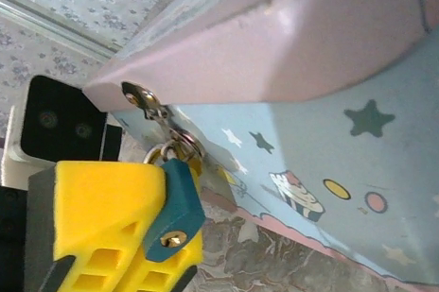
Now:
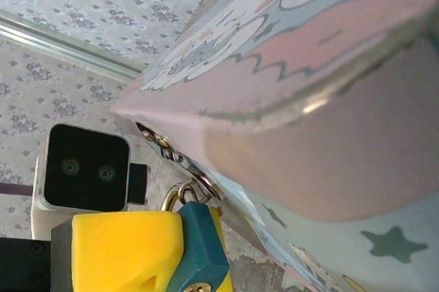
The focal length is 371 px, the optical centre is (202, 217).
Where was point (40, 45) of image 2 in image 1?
[1, 8]
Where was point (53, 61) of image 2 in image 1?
[15, 27]
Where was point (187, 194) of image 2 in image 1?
moved
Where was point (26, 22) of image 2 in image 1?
out of view
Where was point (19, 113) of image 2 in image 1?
out of view
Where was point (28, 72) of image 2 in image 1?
out of view
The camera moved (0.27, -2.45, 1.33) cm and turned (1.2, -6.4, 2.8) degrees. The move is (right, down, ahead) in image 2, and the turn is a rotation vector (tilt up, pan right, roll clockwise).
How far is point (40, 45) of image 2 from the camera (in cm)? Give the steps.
Same point in image 1: (1, 8)
Lens distortion: small
Without the rotation = (1, 8) rotated by (-1.2, 6.4, -2.8) degrees = (45, 37)
Disparity in y = 37 - 45 = -8 px, too small to triangulate
Depth by eye ≈ 75.2 cm
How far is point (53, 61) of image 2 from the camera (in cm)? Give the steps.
Same point in image 1: (15, 27)
Lens distortion: small
Without the rotation = (15, 27) rotated by (-1.2, 6.4, -2.8) degrees = (58, 53)
Disparity in y = 53 - 61 = -8 px, too small to triangulate
Depth by eye ≈ 77.0 cm
